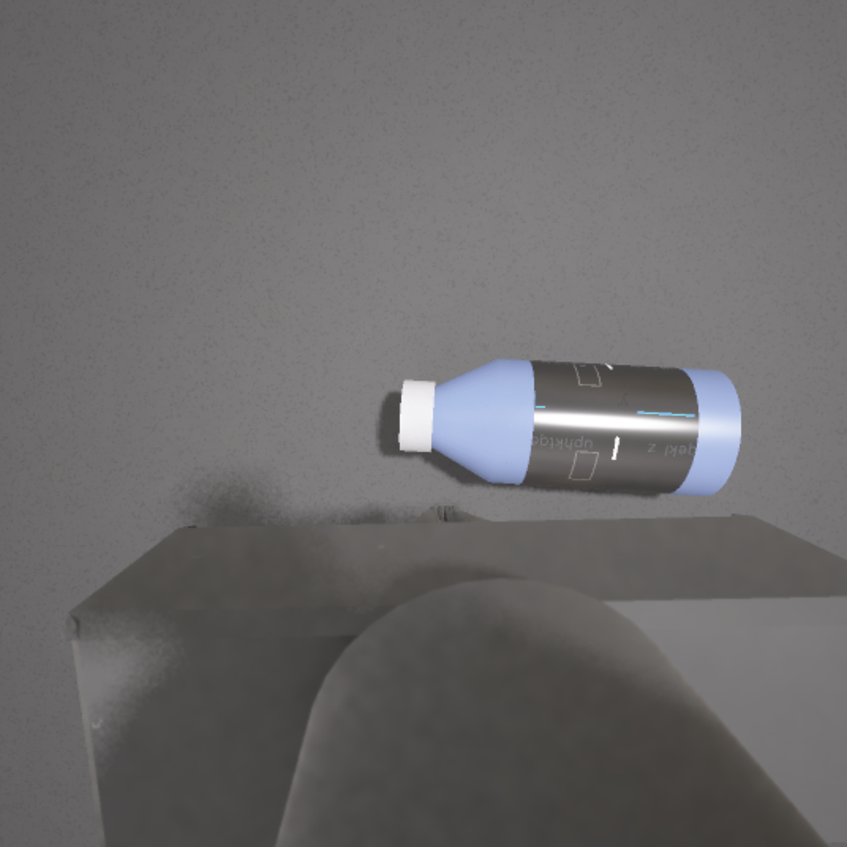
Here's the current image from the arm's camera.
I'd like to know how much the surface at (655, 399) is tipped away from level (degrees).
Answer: 27
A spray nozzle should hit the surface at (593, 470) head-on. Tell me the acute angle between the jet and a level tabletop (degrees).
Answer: 50
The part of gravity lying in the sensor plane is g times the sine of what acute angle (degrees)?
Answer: 2
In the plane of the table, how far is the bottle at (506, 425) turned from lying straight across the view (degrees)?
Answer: 3
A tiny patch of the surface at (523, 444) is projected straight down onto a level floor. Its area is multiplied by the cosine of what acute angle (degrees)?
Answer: 18
